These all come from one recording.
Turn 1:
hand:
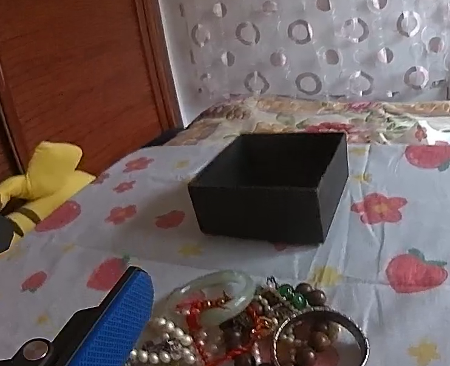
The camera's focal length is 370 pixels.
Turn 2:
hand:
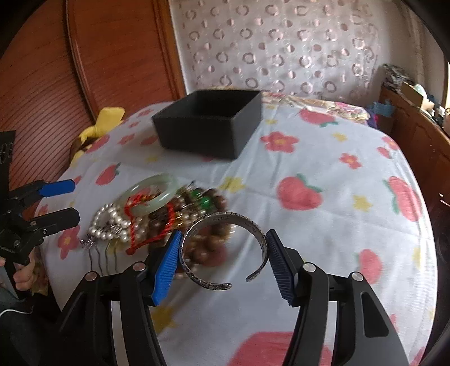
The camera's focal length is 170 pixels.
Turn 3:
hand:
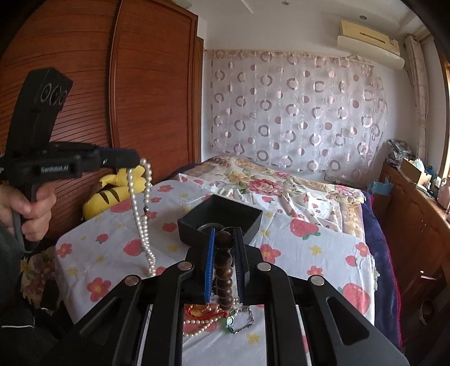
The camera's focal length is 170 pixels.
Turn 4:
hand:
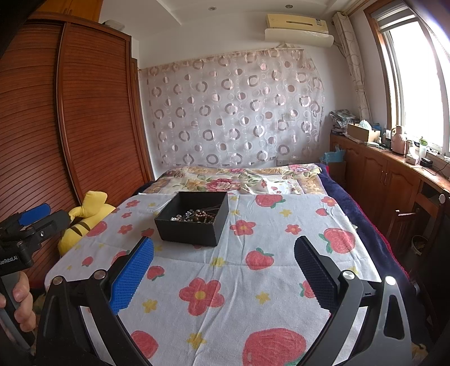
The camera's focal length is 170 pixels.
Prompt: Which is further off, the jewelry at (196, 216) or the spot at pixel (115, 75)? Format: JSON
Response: {"estimate": "spot at pixel (115, 75)"}

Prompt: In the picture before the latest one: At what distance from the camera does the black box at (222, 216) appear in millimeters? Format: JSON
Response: {"estimate_mm": 408}

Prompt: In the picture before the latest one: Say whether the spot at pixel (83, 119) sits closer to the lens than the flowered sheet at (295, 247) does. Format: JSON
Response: {"estimate": false}

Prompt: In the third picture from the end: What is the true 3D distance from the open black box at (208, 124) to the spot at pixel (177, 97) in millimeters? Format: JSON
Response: {"estimate_mm": 1318}

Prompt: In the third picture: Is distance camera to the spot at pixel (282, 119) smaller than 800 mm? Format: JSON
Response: {"estimate": false}

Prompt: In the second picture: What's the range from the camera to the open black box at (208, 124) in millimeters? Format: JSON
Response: {"estimate_mm": 186}

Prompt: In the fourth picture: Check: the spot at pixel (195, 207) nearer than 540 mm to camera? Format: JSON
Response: {"estimate": true}

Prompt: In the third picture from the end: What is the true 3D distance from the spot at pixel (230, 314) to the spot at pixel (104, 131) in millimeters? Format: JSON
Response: {"estimate_mm": 771}

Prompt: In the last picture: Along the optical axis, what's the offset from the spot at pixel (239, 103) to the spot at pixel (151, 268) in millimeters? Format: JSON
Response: {"estimate_mm": -1629}

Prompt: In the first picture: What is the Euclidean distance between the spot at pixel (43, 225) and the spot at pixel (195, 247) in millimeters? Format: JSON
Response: {"estimate_mm": 252}

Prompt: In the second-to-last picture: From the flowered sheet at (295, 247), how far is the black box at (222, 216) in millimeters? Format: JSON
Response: {"estimate_mm": 185}

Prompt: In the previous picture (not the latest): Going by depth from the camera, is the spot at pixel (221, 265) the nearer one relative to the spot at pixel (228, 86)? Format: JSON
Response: {"estimate": true}

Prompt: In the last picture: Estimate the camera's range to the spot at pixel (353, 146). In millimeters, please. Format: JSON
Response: {"estimate_mm": 1356}

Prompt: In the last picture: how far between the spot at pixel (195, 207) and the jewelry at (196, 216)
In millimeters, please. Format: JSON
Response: {"estimate_mm": 74}

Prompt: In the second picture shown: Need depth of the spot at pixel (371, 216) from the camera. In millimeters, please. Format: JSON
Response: {"estimate_mm": 131}

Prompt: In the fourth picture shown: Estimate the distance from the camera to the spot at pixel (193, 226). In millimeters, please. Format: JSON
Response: {"estimate_mm": 308}

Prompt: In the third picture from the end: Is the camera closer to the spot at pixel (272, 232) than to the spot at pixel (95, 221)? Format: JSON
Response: {"estimate": true}

